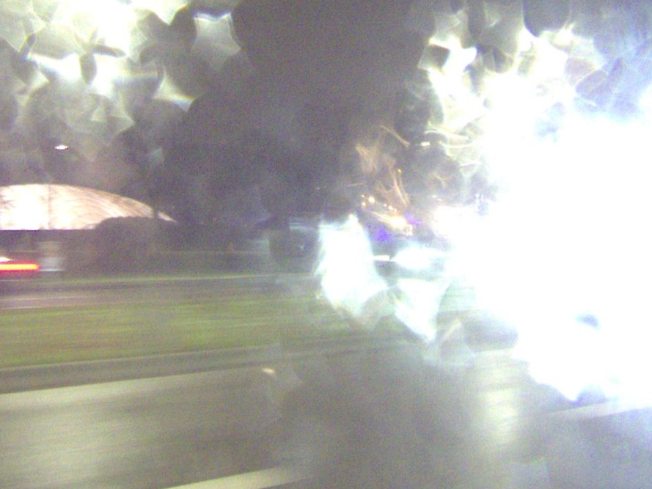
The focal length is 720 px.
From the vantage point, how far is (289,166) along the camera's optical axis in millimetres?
74846

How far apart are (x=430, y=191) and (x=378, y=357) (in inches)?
1142

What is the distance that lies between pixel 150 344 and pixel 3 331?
75.3 inches

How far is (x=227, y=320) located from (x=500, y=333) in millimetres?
3731

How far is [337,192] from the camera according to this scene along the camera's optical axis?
138 ft

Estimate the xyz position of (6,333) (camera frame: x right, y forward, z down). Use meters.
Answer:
(-3.53, 7.64, 0.97)

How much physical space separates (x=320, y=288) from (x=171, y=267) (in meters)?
13.4

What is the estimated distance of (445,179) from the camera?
3575 centimetres

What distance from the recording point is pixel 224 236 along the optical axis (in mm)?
74233

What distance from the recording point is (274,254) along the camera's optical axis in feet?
117

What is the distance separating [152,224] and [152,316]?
6711 cm

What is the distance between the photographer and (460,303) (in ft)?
39.5

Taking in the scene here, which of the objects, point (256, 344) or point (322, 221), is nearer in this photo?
point (256, 344)

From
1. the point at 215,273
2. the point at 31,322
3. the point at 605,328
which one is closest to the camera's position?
the point at 31,322

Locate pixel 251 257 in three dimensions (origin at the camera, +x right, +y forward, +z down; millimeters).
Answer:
(-3580, 34271, 631)

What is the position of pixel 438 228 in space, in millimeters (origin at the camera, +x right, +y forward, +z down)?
(5388, 36356, -753)

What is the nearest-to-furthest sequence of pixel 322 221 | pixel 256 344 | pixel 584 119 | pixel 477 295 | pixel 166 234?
1. pixel 256 344
2. pixel 477 295
3. pixel 584 119
4. pixel 322 221
5. pixel 166 234

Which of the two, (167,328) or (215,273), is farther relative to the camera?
(215,273)

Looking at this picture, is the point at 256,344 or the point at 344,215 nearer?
the point at 256,344

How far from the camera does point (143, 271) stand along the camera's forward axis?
2442 cm

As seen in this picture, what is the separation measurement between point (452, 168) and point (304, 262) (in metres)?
9.38

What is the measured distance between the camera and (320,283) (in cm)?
1382

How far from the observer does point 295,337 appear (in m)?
8.43
